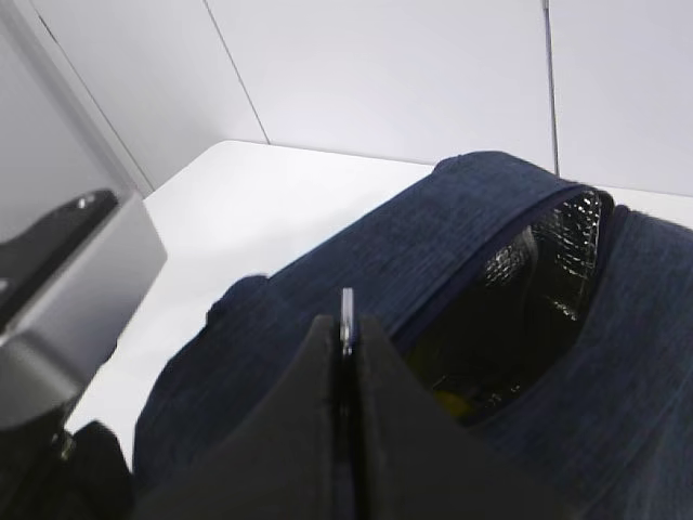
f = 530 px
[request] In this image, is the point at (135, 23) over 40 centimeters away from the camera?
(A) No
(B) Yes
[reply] B
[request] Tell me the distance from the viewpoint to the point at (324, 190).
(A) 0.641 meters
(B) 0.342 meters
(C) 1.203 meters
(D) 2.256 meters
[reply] A
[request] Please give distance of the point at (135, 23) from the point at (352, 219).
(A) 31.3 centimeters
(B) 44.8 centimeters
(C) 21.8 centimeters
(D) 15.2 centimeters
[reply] B
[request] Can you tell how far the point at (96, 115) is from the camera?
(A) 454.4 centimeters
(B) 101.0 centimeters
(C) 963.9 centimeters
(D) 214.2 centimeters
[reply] B
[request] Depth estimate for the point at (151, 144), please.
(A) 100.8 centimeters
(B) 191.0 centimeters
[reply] A
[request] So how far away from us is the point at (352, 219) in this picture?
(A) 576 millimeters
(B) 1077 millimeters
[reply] A
